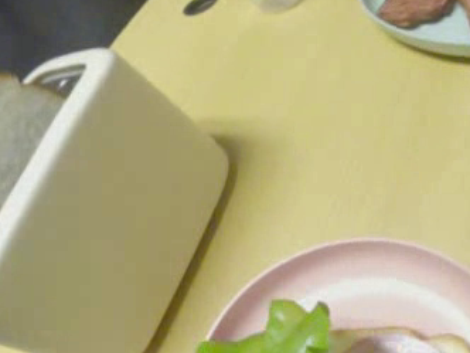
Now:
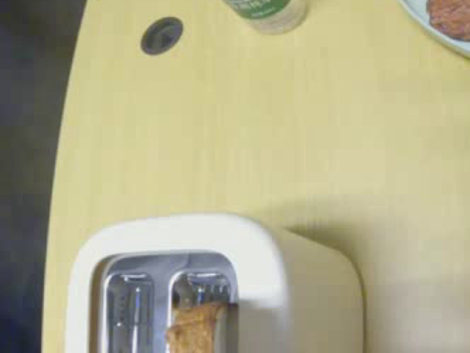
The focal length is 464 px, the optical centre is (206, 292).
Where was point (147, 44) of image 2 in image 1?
[189, 9]
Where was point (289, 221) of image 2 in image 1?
[210, 130]
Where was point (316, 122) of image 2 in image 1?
[261, 72]
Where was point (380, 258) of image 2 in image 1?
[251, 168]
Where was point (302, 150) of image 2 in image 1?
[240, 89]
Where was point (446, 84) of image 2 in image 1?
[371, 56]
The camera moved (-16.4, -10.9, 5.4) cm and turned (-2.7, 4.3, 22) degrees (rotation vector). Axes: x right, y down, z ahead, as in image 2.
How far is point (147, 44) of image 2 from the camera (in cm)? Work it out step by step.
Match in image 1: (189, 9)
Lens distortion: too large to triangulate
Depth by eye ≈ 44.9 cm
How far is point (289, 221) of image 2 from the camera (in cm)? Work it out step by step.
Match in image 1: (210, 130)
Lens distortion: too large to triangulate
Depth by eye ≈ 35.2 cm
